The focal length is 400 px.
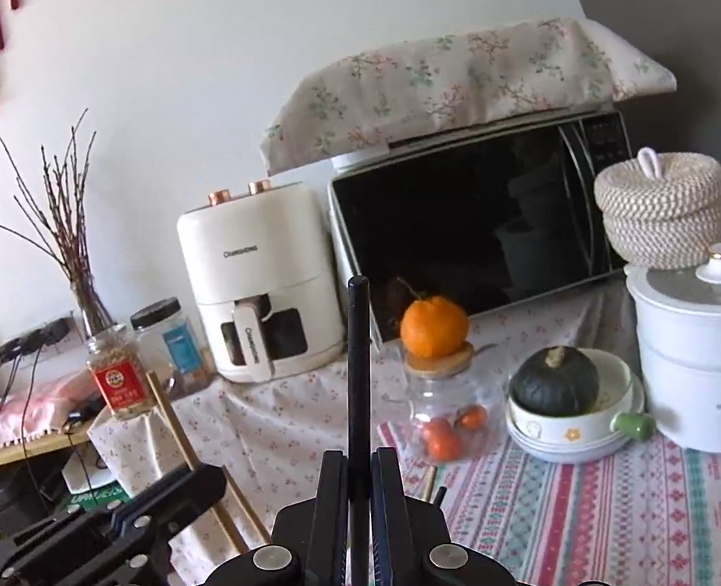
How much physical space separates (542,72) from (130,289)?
90.7cm

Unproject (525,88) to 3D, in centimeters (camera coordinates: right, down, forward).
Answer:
(22.6, -28.6, 58.4)

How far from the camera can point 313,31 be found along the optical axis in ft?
2.859

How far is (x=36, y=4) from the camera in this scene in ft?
2.587

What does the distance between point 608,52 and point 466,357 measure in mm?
495

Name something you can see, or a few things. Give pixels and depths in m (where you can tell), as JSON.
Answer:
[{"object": "black chopstick", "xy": [359, 365]}, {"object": "fryer", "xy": [261, 281], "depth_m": 0.707}]

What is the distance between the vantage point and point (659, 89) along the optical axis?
545mm

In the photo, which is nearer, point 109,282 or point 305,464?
point 305,464

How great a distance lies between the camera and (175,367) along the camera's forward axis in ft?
2.476

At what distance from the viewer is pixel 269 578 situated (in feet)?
0.233

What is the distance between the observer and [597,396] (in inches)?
19.15

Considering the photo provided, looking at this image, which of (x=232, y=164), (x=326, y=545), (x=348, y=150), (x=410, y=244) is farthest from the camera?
(x=232, y=164)

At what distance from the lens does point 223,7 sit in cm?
84.4

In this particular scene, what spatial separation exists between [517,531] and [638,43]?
0.870 meters

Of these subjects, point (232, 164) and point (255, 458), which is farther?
point (232, 164)

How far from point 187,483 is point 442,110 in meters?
0.547

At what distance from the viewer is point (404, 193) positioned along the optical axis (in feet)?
2.066

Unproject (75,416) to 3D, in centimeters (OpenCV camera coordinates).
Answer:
(-55.8, 23.0, 78.0)
